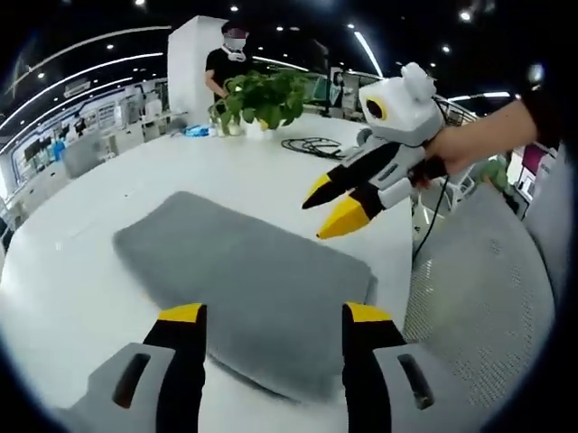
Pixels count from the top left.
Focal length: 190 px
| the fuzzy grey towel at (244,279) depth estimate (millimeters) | 217 |
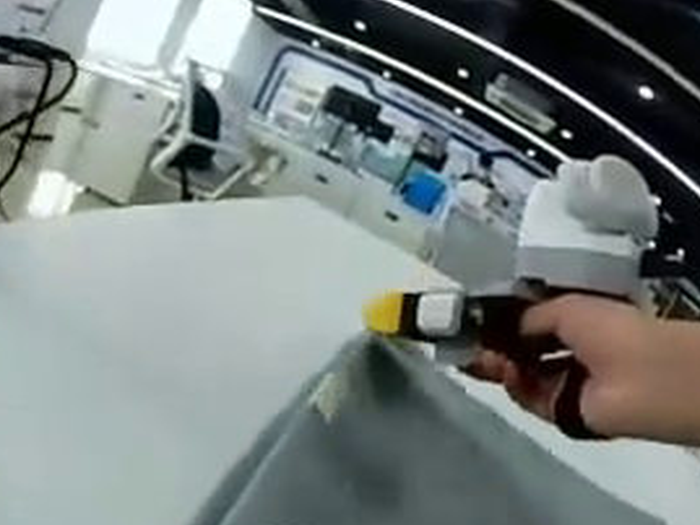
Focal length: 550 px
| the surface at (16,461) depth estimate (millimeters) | 147 |
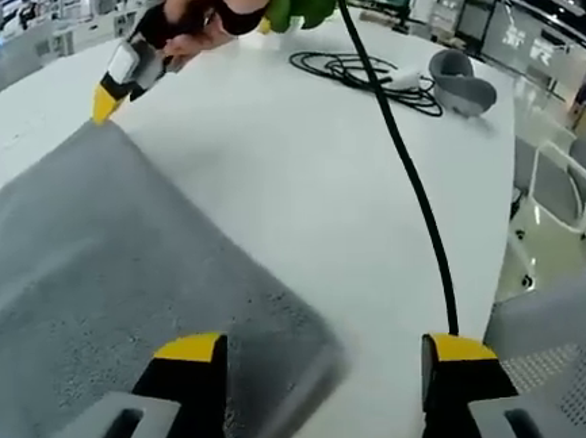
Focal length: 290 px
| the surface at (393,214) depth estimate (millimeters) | 229 |
